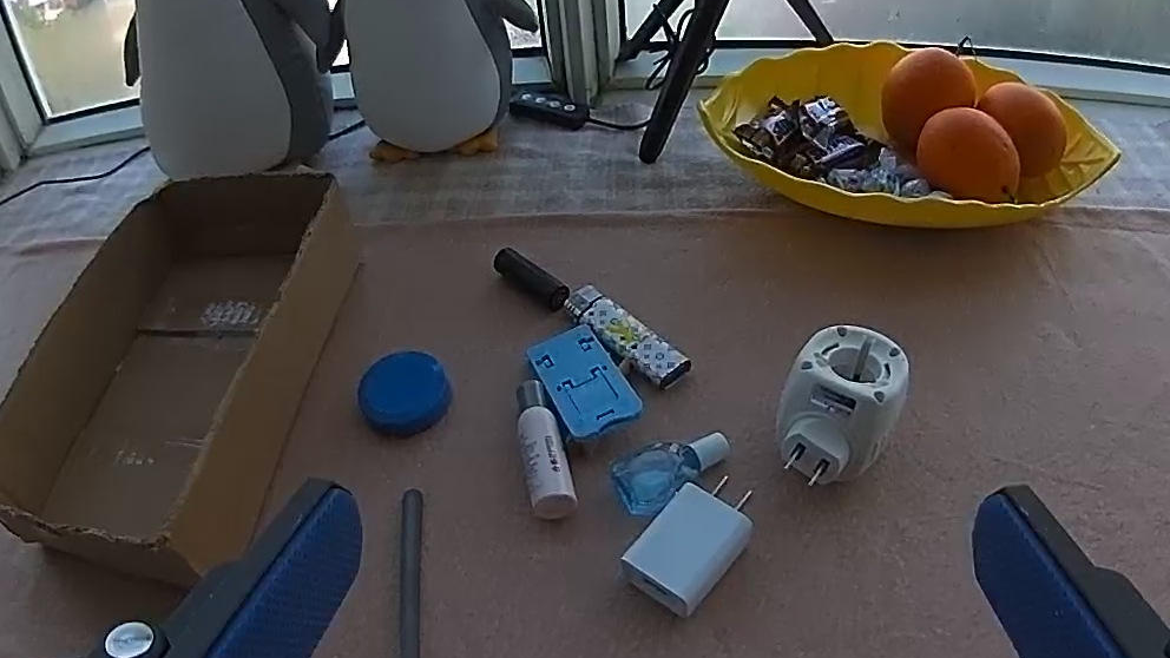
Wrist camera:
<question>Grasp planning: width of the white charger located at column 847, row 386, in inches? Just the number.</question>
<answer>2.0</answer>
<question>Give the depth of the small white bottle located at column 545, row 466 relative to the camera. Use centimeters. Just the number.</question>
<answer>31.8</answer>
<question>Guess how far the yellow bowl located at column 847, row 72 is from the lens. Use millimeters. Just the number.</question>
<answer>557</answer>
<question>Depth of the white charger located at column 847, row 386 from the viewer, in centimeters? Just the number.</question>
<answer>30.9</answer>
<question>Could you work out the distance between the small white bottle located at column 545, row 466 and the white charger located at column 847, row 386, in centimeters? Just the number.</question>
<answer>13.9</answer>
